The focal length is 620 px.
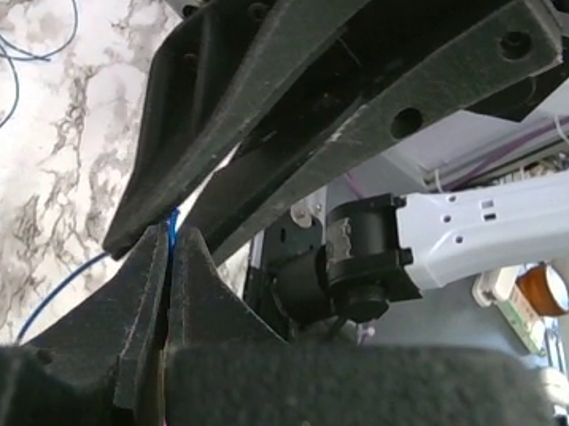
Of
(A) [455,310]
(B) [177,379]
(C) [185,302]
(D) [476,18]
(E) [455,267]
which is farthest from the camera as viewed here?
(A) [455,310]

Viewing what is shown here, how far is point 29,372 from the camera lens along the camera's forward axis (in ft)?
0.124

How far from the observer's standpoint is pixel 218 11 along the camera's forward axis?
0.182 m

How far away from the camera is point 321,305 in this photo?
0.555 m

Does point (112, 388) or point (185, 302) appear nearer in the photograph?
point (112, 388)

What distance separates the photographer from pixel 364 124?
0.541 ft

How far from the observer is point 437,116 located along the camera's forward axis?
0.559 feet

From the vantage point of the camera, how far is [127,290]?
100mm

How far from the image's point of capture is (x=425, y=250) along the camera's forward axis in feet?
1.572

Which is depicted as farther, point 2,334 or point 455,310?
point 455,310

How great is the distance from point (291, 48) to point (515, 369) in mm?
126

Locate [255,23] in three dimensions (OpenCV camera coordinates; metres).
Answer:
(-0.009, -0.056, 0.181)

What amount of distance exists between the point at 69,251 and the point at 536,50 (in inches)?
14.83

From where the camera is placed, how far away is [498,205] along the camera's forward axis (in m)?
0.470

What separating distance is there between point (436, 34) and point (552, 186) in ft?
1.081

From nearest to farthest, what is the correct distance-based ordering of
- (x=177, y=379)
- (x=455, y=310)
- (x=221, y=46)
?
1. (x=177, y=379)
2. (x=221, y=46)
3. (x=455, y=310)

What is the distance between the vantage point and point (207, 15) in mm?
183

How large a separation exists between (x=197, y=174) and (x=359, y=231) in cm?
36.7

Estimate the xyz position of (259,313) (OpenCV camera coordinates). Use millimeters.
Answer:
(-24, 89, 566)

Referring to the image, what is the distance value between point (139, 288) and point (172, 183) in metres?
0.054

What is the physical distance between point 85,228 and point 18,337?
0.101m

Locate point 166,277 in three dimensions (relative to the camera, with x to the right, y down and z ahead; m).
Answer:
(-0.021, 0.012, 0.112)
